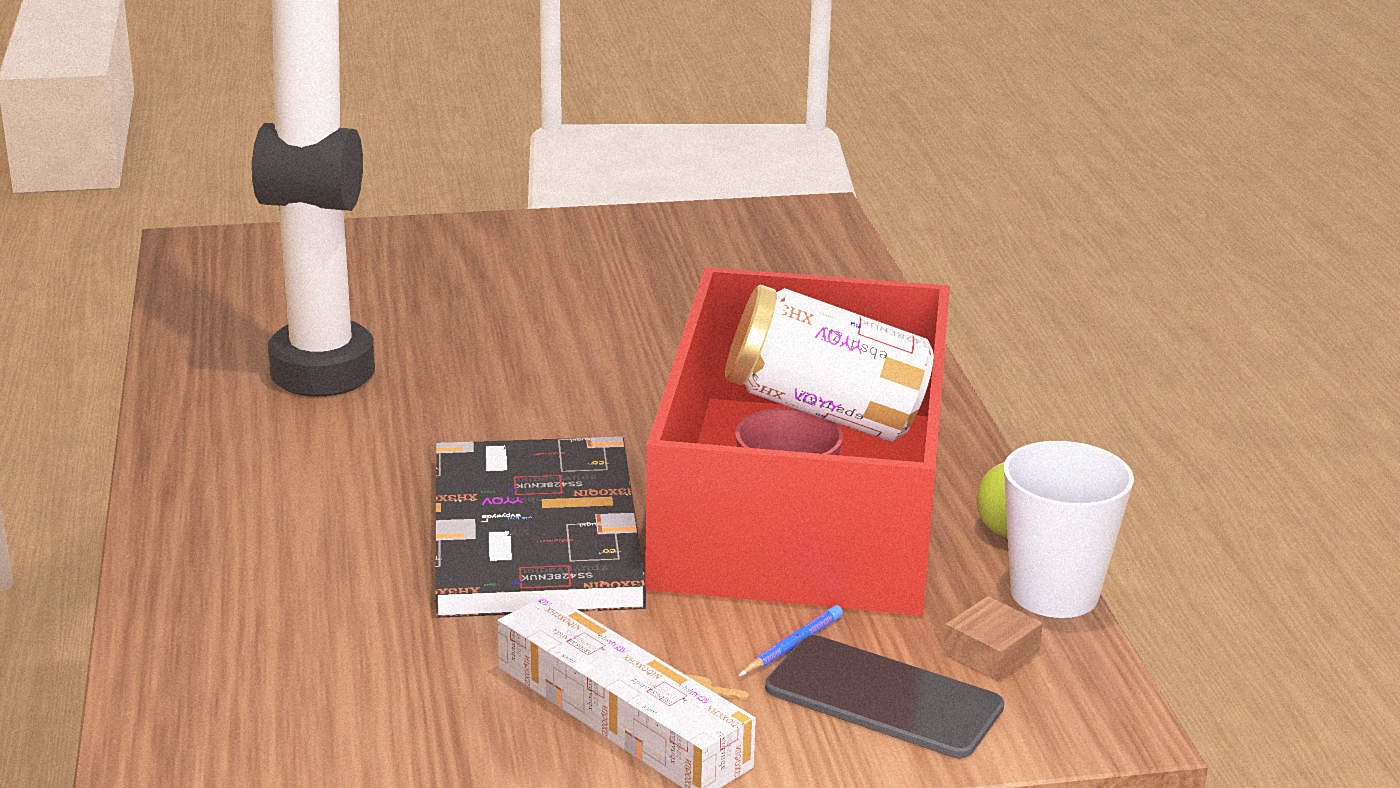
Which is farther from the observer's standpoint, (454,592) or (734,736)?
(454,592)

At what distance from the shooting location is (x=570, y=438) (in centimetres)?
170.0

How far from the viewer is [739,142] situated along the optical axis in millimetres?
3035

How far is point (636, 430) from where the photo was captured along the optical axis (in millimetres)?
1755

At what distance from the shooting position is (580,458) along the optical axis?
5.487ft

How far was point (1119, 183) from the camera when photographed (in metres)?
4.138

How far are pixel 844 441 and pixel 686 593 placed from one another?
0.840 feet

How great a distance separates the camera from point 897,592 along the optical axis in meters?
1.518

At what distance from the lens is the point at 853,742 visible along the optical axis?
1.393 meters

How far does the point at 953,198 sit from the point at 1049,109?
550 millimetres

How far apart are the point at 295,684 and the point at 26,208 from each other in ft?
8.942

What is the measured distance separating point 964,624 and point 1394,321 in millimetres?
2385

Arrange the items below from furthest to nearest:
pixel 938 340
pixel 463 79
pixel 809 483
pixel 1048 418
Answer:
pixel 463 79 > pixel 1048 418 > pixel 938 340 > pixel 809 483

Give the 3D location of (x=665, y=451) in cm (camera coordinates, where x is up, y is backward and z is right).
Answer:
(-4.0, -149.1, -2.4)

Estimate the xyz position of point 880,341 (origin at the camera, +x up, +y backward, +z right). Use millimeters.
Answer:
(38, -1572, 132)

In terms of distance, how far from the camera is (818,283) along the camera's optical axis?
68.38 inches
